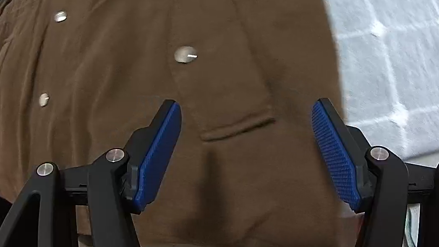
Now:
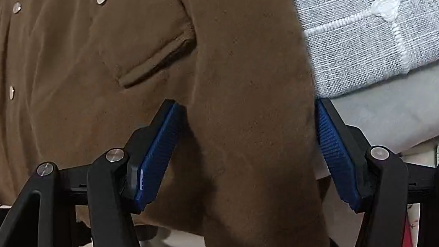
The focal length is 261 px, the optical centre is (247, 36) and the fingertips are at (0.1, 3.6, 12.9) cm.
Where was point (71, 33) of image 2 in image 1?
[139, 74]
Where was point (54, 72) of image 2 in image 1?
[116, 106]
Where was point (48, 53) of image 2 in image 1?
[113, 86]
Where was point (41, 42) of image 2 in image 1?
[106, 73]
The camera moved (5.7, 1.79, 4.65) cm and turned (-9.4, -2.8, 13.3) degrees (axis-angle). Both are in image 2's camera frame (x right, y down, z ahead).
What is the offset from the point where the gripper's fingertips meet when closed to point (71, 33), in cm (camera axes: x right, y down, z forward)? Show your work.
Same point in image 1: (139, 74)
Lens distortion: too large to triangulate
Estimated depth ~ 15.6 cm
Right of the camera ~ -12.7 cm
Down from the camera ~ -0.2 cm
Offset = (right, down, depth) - fingertips = (-12.7, -0.2, 15.6) - (0.1, 3.6, 12.9) = (-12.8, -3.8, 2.7) cm
Between the fingers? no
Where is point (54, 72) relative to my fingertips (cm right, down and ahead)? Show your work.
Same point in image 1: (116, 106)
Lens distortion: too large to triangulate
Estimated depth ~ 15.1 cm
Right of the camera ~ -14.1 cm
Down from the camera ~ 2.6 cm
Offset = (right, down, depth) - fingertips = (-14.1, 2.6, 15.1) - (0.1, 3.6, 12.9) = (-14.2, -1.0, 2.2) cm
Between the fingers? no
